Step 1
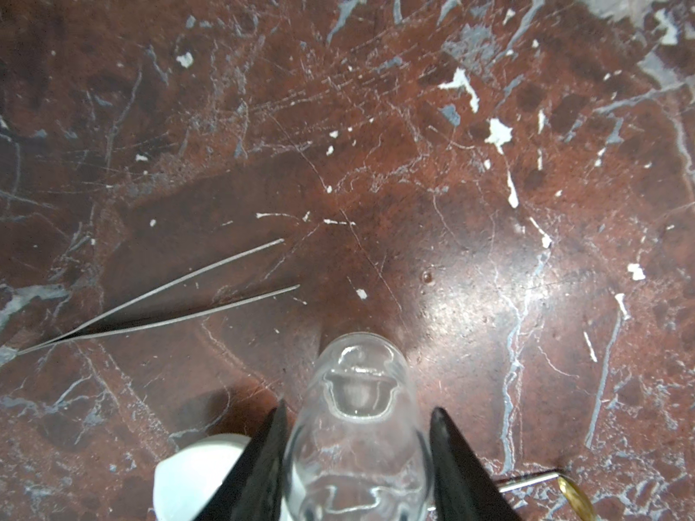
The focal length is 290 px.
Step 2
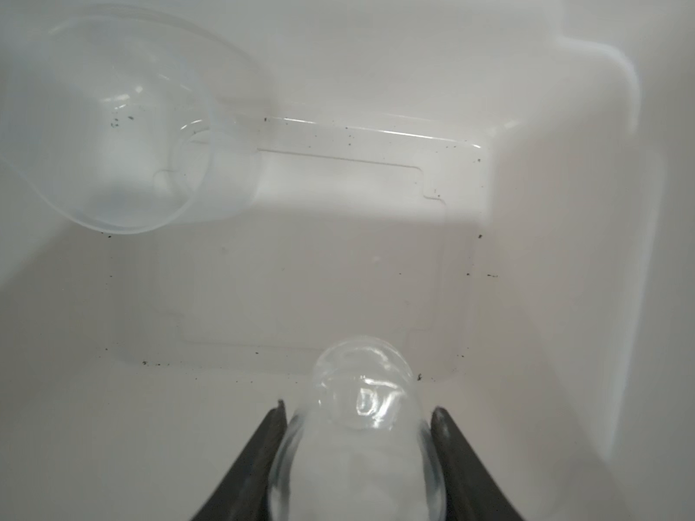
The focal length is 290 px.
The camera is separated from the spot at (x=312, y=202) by 216 millimeters.
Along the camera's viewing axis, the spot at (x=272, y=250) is 220 millimeters out.
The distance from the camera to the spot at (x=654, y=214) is 106 millimeters.
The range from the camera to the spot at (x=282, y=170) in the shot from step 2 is 213 millimeters.
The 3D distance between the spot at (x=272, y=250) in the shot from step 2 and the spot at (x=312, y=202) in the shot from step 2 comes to 44 millimeters.
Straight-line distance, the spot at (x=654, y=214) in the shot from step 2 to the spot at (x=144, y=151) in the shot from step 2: 285 millimeters.
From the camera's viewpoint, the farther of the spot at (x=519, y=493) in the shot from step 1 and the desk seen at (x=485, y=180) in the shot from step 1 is the spot at (x=519, y=493) in the shot from step 1.
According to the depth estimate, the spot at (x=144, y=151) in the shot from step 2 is 211 millimeters from the camera.
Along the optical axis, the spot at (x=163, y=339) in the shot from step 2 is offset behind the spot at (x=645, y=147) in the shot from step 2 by 117 millimeters.
